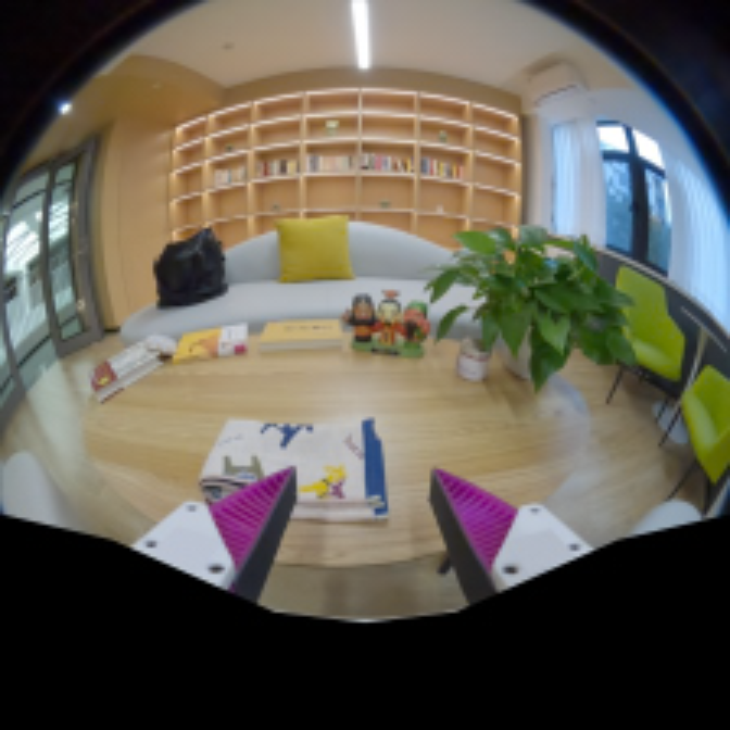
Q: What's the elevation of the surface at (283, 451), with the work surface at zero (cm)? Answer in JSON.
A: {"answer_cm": 2.1}
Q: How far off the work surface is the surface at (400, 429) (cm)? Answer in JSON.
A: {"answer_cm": 0.0}
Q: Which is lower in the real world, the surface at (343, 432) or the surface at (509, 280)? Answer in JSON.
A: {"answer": "surface at (343, 432)"}
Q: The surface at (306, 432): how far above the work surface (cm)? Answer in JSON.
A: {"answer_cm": 2.9}
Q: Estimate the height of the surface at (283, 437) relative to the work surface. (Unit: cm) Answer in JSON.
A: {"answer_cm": 2.7}
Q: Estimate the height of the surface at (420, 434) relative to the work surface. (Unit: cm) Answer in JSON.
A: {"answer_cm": 0.0}
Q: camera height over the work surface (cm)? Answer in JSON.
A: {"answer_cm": 31.6}
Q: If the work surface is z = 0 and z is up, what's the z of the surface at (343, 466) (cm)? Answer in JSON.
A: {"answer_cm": 1.9}
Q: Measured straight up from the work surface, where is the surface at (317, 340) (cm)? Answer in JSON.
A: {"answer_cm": 2.0}
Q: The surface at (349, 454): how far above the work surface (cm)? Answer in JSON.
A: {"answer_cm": 2.2}
